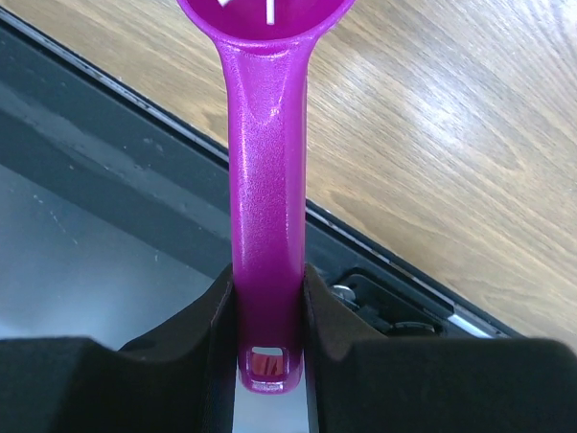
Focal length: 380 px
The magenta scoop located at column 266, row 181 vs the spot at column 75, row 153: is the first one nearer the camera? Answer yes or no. Yes
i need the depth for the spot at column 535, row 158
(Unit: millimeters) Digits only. 243
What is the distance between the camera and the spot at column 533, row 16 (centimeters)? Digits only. 19.5
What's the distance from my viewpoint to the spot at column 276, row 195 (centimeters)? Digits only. 11.1
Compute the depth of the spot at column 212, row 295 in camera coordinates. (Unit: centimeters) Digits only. 10.9
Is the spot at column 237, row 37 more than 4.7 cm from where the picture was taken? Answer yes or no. Yes
